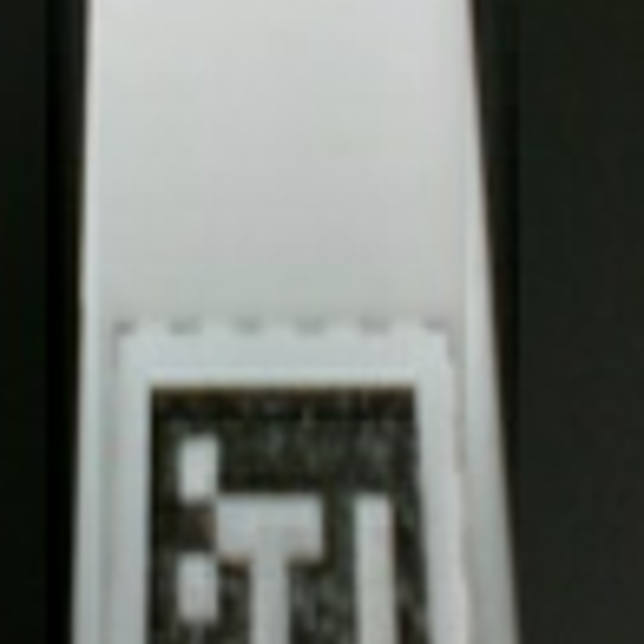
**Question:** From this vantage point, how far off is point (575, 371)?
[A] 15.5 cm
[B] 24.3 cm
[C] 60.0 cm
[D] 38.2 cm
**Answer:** [A]

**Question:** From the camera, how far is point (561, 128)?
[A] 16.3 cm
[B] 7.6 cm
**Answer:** [A]

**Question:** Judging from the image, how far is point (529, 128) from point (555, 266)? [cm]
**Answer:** 1.3 cm

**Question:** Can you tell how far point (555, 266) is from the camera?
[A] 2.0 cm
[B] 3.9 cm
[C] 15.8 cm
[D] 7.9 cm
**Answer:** [C]

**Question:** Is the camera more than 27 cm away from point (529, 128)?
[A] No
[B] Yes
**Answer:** [A]

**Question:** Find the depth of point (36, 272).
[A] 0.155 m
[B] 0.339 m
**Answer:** [A]

